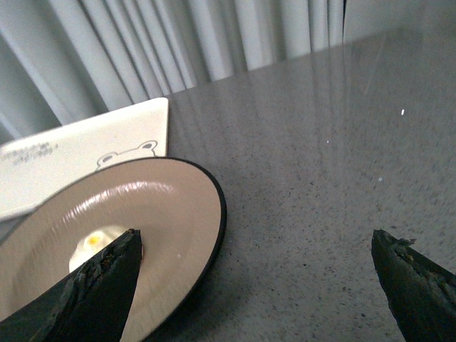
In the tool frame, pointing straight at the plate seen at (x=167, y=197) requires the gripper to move down.
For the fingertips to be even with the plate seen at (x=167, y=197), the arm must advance 16.6cm.
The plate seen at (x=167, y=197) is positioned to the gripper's left.
